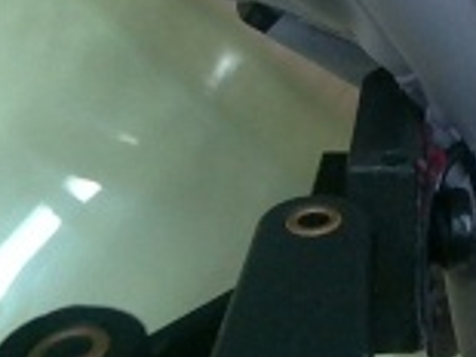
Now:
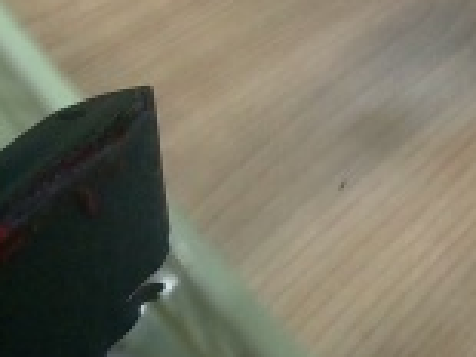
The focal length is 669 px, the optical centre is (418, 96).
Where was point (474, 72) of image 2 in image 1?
out of view
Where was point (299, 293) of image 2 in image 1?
hidden
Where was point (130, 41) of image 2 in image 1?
out of view
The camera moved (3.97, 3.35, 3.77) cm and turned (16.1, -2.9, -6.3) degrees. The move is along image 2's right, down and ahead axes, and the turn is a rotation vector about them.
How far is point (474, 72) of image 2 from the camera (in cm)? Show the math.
In image 1: out of view, so can't triangulate
Depth by eye ≈ 25.0 cm
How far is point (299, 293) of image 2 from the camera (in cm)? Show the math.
In image 1: hidden, so can't triangulate
Depth by eye ≈ 19.5 cm
